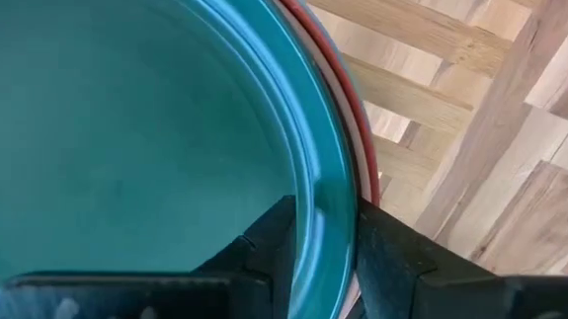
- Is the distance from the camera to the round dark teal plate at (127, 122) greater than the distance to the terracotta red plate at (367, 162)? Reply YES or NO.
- YES
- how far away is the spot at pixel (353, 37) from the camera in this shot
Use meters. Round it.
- About 0.13 m.
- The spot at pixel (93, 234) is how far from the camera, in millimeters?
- 138 mm from the camera.
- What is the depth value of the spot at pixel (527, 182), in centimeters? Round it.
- The camera is 30 cm from the spot at pixel (527, 182).
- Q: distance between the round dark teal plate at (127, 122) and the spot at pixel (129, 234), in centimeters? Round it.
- About 5 cm.
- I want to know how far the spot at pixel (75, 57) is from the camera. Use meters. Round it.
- It's about 0.12 m away.
